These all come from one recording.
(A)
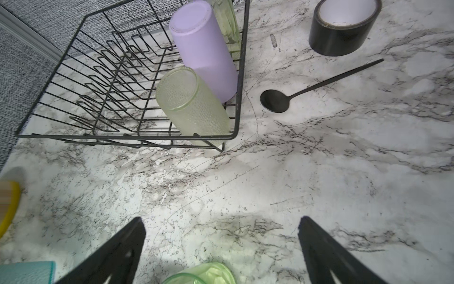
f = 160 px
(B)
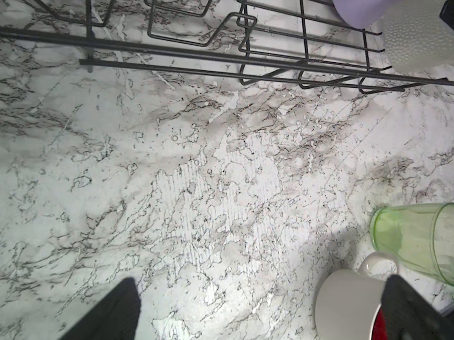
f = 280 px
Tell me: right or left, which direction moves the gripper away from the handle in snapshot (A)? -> left
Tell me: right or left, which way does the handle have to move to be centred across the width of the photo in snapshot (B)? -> left
